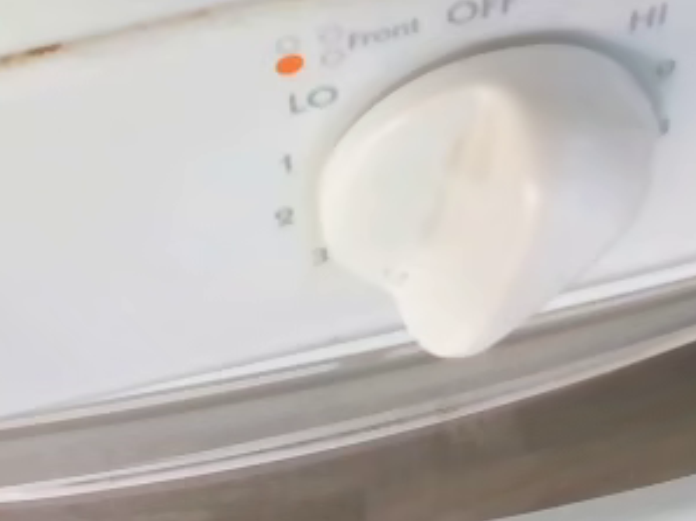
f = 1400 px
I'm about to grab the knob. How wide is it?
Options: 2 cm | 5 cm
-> 5 cm
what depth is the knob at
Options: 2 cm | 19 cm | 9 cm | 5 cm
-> 19 cm
